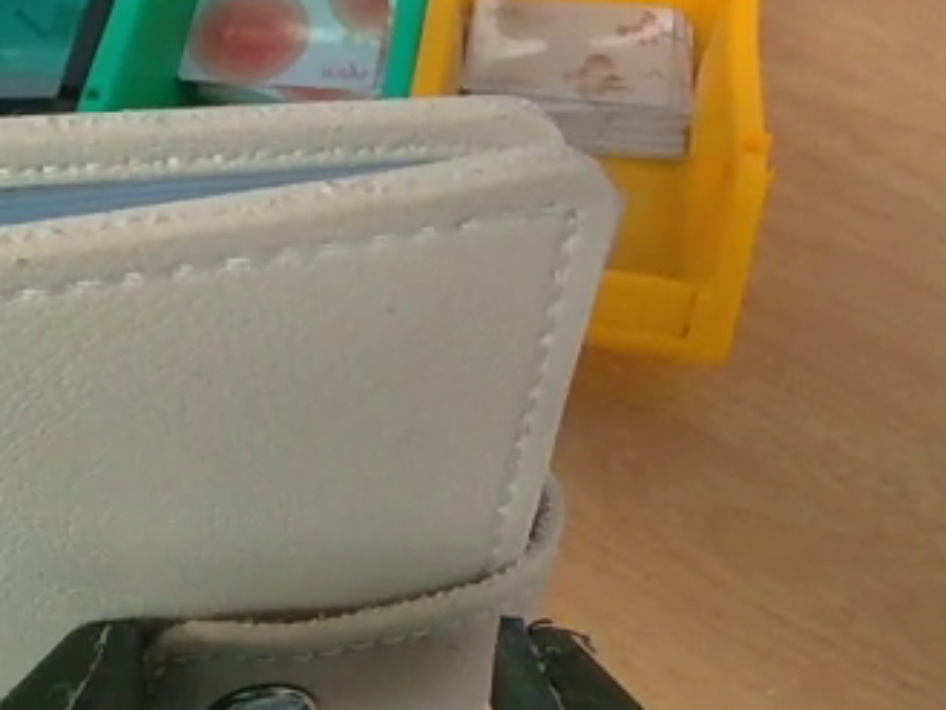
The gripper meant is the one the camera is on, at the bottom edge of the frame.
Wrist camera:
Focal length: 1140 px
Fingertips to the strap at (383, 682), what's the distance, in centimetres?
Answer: 1.2 centimetres
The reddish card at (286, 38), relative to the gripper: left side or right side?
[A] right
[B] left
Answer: [B]
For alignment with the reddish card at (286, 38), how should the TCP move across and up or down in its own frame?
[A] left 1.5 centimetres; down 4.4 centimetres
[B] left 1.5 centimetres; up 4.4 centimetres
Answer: [A]
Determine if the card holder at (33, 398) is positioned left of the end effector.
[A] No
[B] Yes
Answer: [B]
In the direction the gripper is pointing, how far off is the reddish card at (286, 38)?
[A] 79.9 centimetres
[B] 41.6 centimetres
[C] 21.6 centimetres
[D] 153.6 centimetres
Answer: [B]
